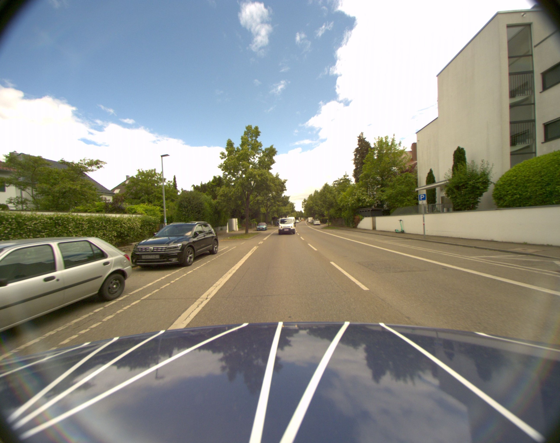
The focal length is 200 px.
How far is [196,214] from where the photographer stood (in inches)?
716

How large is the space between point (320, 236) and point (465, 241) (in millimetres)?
10803

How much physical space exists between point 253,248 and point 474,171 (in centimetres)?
1365

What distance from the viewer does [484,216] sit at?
10401mm

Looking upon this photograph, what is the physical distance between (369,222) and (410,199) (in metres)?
5.03

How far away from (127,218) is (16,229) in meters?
4.92

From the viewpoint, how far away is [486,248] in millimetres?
9155

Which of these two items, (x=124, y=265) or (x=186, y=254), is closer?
(x=124, y=265)

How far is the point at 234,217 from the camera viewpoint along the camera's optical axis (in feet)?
115

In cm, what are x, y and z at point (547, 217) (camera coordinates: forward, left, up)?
(791, -1070, 26)

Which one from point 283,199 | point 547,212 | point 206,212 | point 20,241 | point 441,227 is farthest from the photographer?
point 283,199

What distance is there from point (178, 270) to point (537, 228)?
48.0ft

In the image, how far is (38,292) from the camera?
9.35 feet

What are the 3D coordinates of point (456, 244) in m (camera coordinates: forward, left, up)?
(10.73, -9.59, -1.12)

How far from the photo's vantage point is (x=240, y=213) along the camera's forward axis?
3485cm

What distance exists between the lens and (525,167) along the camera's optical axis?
962cm

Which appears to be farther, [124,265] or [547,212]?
[547,212]

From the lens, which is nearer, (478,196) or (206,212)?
(478,196)

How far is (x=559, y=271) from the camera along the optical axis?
18.7 feet

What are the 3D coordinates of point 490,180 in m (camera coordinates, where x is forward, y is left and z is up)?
(12.37, -13.18, 2.69)

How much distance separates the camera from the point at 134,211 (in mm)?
13024

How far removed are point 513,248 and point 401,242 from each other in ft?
16.5

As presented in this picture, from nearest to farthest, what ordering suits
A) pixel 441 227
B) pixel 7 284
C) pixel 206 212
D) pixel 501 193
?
pixel 7 284 < pixel 501 193 < pixel 441 227 < pixel 206 212
